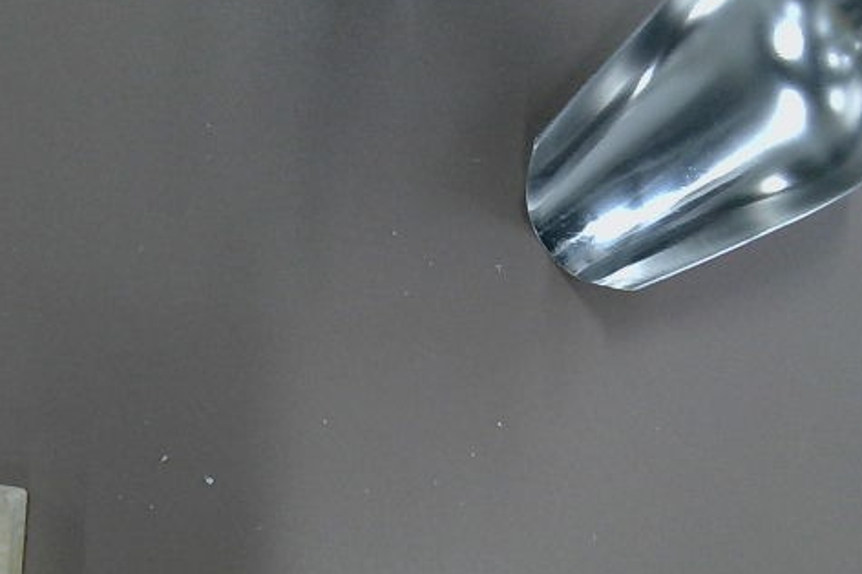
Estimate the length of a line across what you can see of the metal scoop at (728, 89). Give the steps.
Real size ≈ 9.7 cm
Opposite edges: (653, 14), (837, 198)
Size in pixels = sqrt((837 - 653)^2 + (198 - 14)^2) = 260 px
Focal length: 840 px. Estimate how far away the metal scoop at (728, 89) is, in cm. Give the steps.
Depth = focal length * real size / size in pixels = 840 * 9.7 / 260 = 31.3 cm
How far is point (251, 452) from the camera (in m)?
0.340
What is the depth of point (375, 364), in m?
0.340
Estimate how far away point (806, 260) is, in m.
0.347
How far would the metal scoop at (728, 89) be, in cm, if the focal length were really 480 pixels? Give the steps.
Depth = focal length * real size / size in pixels = 480 * 9.7 / 260 = 17.9 cm
